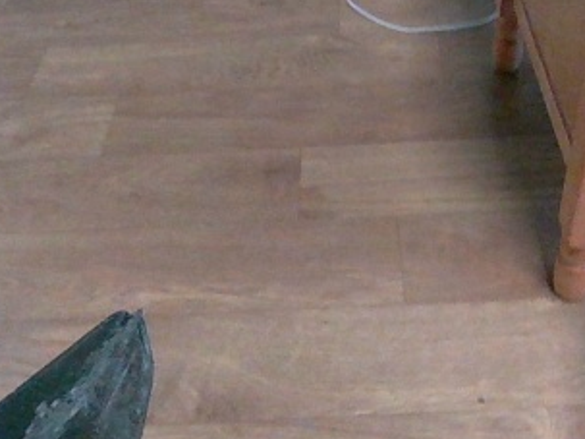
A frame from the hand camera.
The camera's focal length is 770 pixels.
Query: Need the closer of pixel (138, 229) and pixel (564, 227) to the camera. Reply in plain English.
Result: Of pixel (138, 229) and pixel (564, 227), the shallower in depth is pixel (564, 227).
Query: Please report the distance between the lens and pixel (358, 99). I need it in millimetres. Reply in plain English.
Result: Judging by eye, pixel (358, 99) is 953 millimetres from the camera.
Query: How far is pixel (315, 434) from where the picture was taken (millimetres)? Reply in plain English.
Result: The estimated depth of pixel (315, 434) from the camera is 647 millimetres.
Query: If you stretched a string from pixel (236, 0) straight to pixel (138, 229), how long would it be (millimetres)? Reply in plain English.
Result: Going straight from pixel (236, 0) to pixel (138, 229) covers 448 millimetres.
Query: I want to know how far pixel (564, 227) is from pixel (167, 347). I need it in millimetres. Reply in plain English.
Result: The segment joining pixel (564, 227) and pixel (167, 347) has a length of 375 millimetres.
Query: Is pixel (236, 0) or pixel (167, 347) the nearer one? Reply in plain English.
Result: Looking at pixel (236, 0) and pixel (167, 347), the camera sits closer to pixel (167, 347).
